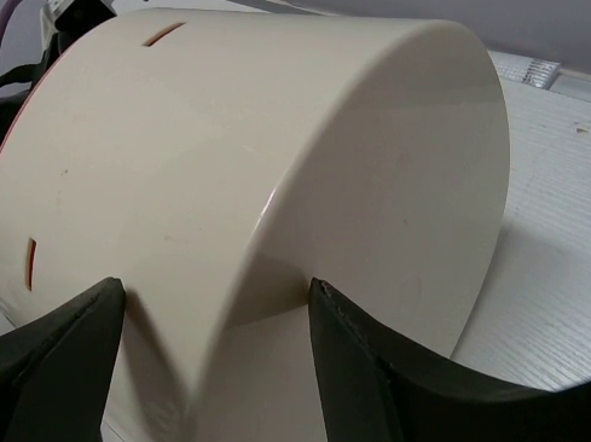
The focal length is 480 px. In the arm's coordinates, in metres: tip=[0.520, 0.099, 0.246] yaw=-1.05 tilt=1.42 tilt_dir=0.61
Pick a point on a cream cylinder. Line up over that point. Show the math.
Cream cylinder: at (210, 158)
Where the gripper would land: (217, 290)
Offset right in the image ~ 0.013 m
Offset up in the image ~ 0.032 m
Image right, in the arm's axes = (cos(yaw), sin(yaw)) = (cos(-1.05), sin(-1.05)) = (0.498, -0.867)
Image up, in the arm's axes = (-sin(yaw), cos(yaw)) = (0.867, 0.498)
Move = offset right * image right + offset up * image up = 0.013 * (0.498, -0.867) + 0.032 * (0.867, 0.498) = (0.034, 0.005) m
New position = tip + move = (0.520, 0.099) + (0.034, 0.005) = (0.554, 0.104) m
Distance to move = sqrt(0.034**2 + 0.005**2) = 0.034 m
Lined up before moving (within 0.02 m)? 0.034 >= 0.02, so no
